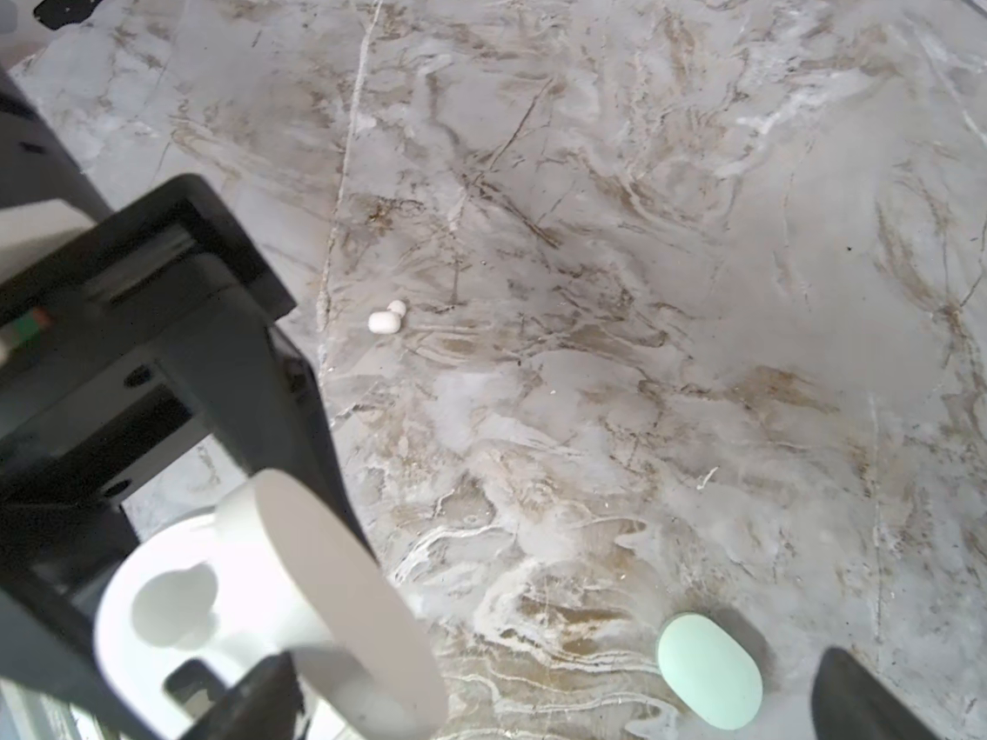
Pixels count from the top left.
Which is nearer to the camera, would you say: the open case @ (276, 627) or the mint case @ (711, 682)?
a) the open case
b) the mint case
a
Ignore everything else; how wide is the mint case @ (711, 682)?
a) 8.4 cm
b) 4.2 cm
b
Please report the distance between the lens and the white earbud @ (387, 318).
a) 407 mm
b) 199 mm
a
